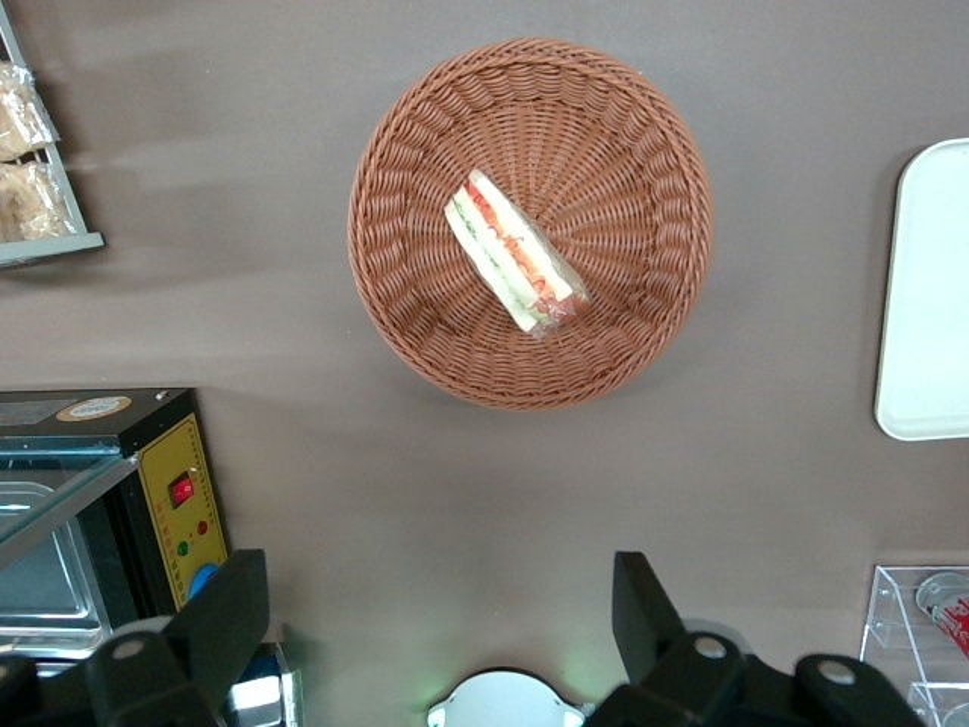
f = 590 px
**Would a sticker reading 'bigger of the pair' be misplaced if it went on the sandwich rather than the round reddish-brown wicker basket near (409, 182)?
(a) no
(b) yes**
(b)

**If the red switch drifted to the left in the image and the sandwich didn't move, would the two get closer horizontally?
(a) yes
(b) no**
(b)

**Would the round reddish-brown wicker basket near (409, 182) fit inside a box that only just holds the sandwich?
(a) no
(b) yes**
(a)

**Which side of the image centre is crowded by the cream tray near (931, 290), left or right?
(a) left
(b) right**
(b)

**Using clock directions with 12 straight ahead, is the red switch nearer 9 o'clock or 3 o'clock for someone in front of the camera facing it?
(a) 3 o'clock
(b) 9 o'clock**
(a)

